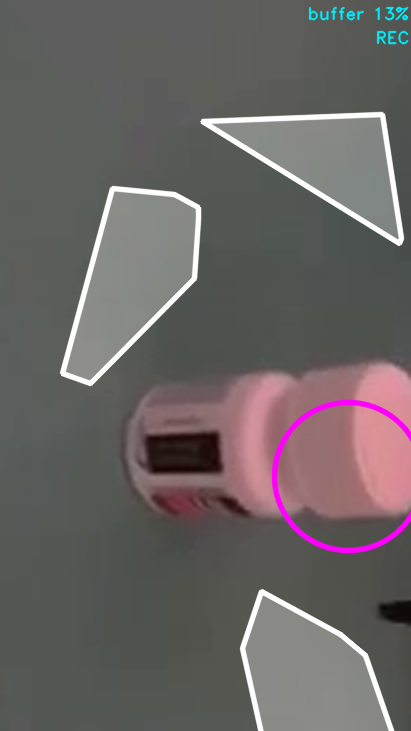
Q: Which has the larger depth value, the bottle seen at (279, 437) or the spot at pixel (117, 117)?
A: the spot at pixel (117, 117)
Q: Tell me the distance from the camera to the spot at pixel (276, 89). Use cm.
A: 29.6 centimeters
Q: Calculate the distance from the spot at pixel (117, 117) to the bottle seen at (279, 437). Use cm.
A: 9.6 centimeters
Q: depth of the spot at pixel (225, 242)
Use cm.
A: 26.9 centimeters
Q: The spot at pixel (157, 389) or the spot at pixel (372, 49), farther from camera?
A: the spot at pixel (372, 49)
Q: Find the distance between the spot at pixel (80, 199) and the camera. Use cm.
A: 22.7 centimeters
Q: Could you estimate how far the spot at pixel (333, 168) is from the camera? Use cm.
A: 31.6 centimeters
